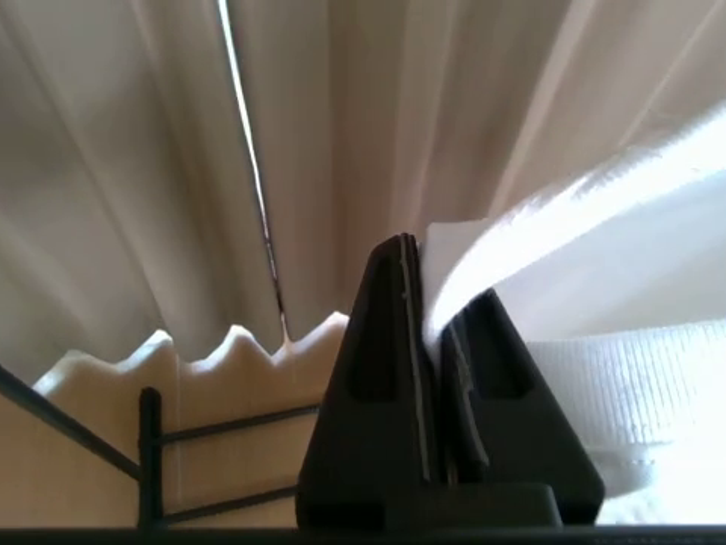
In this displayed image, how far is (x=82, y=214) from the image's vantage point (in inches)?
28.74

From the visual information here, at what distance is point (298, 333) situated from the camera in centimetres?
112.2

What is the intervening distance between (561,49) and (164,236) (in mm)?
648

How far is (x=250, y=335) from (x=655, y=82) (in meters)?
0.94

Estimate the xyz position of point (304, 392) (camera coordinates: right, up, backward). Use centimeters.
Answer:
(-12.9, -26.9, -110.6)

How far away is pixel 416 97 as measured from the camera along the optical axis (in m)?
0.65

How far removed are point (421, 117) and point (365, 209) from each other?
196mm

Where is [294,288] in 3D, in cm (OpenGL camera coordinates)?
(-13.5, -3.1, -97.6)

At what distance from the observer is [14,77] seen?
546 mm

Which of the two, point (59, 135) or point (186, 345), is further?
point (186, 345)

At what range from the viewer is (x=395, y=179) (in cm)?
76.8

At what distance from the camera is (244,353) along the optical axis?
1152mm

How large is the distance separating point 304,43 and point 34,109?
0.33 m

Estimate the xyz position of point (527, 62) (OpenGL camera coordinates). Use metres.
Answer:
(0.212, 0.271, -0.622)

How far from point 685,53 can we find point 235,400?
103.3 centimetres

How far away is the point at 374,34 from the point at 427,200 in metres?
0.31

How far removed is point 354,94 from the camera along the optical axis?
0.63 m

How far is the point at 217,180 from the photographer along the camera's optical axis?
71.8 centimetres

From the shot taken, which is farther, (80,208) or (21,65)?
(80,208)

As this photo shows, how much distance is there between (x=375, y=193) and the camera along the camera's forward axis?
78.8 centimetres

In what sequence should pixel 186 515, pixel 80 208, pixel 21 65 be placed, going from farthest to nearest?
1. pixel 186 515
2. pixel 80 208
3. pixel 21 65

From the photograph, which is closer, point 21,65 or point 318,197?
point 21,65

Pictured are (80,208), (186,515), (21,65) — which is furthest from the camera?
(186,515)
